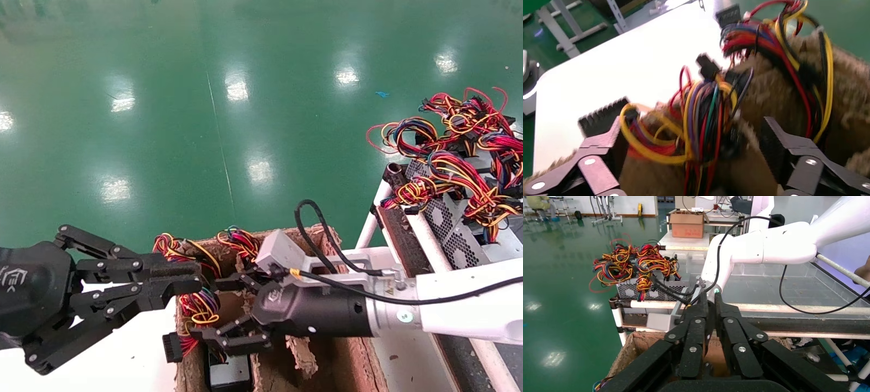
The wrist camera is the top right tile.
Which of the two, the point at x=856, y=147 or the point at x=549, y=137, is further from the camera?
point at x=549, y=137
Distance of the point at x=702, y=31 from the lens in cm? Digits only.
70.4
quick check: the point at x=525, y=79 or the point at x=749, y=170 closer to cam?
point at x=749, y=170
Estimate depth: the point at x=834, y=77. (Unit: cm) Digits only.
19.8
